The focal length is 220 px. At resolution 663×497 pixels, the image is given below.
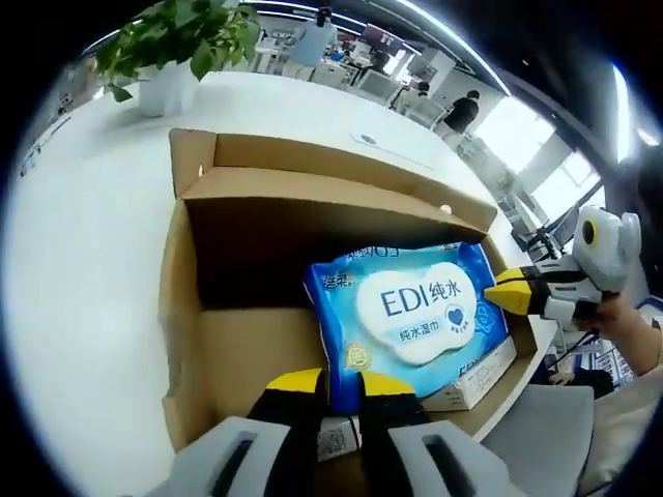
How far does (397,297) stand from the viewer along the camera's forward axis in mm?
148

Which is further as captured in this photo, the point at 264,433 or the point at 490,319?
the point at 490,319

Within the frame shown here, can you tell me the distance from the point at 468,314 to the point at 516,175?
4848 mm

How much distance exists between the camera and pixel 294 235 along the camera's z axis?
13.4cm

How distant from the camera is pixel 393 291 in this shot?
15.0 cm

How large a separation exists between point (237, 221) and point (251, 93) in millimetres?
563

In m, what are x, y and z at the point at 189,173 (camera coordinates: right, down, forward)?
(-0.094, -0.060, 0.101)

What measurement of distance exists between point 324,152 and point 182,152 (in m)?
0.189

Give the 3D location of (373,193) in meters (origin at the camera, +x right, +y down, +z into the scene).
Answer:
(0.035, -0.085, 0.229)

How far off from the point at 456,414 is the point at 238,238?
18.9cm

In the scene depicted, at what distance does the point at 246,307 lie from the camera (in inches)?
6.19

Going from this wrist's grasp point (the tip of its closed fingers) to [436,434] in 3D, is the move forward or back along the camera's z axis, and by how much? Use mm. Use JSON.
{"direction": "back", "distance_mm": 76}

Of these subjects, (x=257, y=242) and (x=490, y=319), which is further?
(x=490, y=319)

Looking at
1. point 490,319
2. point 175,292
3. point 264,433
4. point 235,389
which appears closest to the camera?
point 264,433

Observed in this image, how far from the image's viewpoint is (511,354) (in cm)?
16.4

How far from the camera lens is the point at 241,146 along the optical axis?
0.642 feet

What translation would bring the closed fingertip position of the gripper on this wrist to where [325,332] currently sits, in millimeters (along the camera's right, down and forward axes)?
(-7, -13, 3)

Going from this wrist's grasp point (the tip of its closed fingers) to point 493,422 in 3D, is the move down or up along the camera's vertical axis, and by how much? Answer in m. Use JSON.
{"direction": "down", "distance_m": 0.044}

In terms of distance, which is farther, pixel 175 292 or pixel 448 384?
pixel 448 384

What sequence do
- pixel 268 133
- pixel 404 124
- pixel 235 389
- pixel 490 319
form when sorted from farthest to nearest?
pixel 404 124 > pixel 268 133 > pixel 490 319 > pixel 235 389

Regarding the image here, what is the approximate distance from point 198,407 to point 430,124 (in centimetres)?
354.3

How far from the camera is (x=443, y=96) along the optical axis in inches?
142.00

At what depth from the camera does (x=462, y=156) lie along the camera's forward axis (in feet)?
11.868

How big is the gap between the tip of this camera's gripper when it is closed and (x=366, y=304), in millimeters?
37

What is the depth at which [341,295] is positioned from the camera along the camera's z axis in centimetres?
14.0

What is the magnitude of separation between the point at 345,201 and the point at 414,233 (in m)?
0.074

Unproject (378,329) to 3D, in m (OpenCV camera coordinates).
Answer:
(0.023, 0.037, 0.133)
